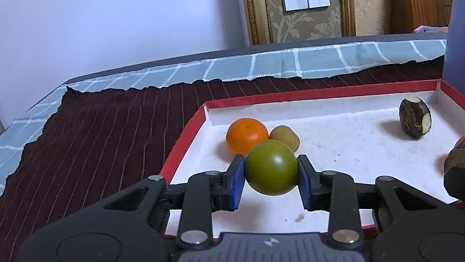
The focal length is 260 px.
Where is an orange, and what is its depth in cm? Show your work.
Position in the image: (245, 133)
Opposite edges: (228, 148), (261, 122)
Span in pixels = sqrt((261 - 228)^2 + (148 - 122)^2) = 42 px
True span ≈ 4.1 cm
Depth = focal length * true span / span in pixels = 260 * 4.1 / 42 = 25.4 cm
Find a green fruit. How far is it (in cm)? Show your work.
Position in the image: (270, 164)
Opposite edges: (271, 139), (271, 195)
Span in pixels = 195 - 139 = 56 px
True span ≈ 3.2 cm
Depth = focal length * true span / span in pixels = 260 * 3.2 / 56 = 14.9 cm
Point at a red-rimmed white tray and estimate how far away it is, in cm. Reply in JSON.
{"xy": [348, 130], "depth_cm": 27.9}
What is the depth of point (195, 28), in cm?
87.5
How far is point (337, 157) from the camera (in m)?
0.242
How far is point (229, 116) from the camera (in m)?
0.312
